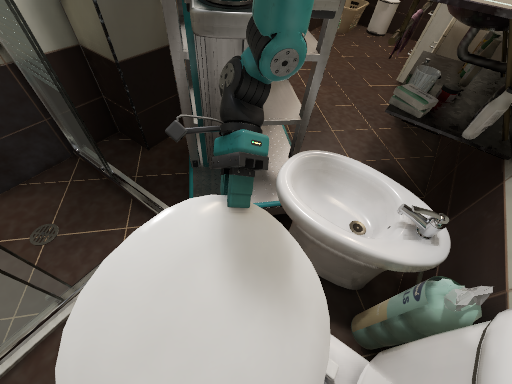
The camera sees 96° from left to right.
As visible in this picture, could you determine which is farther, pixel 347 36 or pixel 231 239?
pixel 347 36

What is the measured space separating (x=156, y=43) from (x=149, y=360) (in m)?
1.252

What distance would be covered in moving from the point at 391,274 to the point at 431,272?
0.708 ft

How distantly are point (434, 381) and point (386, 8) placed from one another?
376.8 cm

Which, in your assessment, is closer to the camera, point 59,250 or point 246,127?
point 246,127

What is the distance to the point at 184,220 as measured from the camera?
1.039 feet

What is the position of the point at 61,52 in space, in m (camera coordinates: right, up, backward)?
(-0.855, 0.613, -1.020)

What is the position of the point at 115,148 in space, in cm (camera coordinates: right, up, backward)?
(-81.5, 25.2, -134.8)

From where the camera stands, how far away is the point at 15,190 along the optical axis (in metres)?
1.115

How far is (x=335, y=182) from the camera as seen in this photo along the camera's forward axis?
88.6 centimetres

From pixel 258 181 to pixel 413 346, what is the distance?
2.741ft

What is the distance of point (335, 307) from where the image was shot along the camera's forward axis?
2.974 ft

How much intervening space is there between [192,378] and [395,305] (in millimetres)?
575

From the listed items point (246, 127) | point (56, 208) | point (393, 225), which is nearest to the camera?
point (246, 127)

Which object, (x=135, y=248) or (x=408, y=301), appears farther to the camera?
(x=408, y=301)

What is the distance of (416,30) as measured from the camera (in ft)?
9.697

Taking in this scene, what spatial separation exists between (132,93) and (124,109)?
0.470ft

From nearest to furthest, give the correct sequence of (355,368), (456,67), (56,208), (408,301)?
(355,368) → (408,301) → (56,208) → (456,67)

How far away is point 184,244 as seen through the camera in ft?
1.013

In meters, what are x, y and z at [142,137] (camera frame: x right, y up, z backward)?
(-0.631, 0.303, -1.291)

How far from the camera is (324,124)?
167.5 centimetres

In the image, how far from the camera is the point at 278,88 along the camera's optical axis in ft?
3.773

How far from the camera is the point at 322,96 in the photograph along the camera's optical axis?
192.5 centimetres
